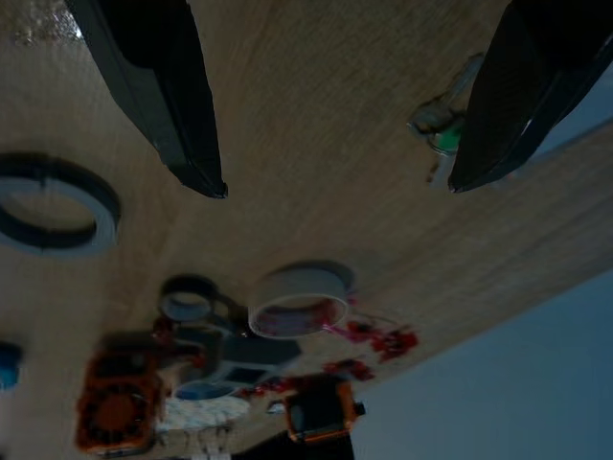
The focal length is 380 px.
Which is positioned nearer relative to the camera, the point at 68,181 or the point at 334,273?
the point at 68,181

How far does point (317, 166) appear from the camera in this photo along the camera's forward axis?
21.7 centimetres

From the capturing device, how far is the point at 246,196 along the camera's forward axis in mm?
229

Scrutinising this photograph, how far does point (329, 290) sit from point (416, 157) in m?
0.124

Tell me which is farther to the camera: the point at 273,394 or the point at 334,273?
the point at 273,394

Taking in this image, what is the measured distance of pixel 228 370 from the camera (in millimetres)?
351

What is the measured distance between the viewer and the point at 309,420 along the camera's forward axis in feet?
1.863

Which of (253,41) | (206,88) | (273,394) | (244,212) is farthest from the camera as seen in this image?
(273,394)

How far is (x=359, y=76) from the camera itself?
0.174 metres

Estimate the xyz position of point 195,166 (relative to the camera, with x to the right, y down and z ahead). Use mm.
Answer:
(-24, -15, 82)

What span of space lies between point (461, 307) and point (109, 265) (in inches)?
14.09

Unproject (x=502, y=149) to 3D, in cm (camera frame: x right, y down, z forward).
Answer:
(4.2, -1.9, 8.1)

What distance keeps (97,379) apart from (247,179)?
274 millimetres

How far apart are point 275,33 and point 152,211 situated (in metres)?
0.128

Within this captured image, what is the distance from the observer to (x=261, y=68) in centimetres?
16.4

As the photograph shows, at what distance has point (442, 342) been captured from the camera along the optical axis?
526 millimetres

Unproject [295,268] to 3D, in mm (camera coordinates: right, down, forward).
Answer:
(-9, 26, 303)

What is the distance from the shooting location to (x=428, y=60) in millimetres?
172

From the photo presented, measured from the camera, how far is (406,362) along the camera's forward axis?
1.920 feet

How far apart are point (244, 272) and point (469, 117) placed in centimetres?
22.8

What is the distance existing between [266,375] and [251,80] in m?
0.290

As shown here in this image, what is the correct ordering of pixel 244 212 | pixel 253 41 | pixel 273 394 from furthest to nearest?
pixel 273 394
pixel 244 212
pixel 253 41

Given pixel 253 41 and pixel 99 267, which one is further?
pixel 99 267
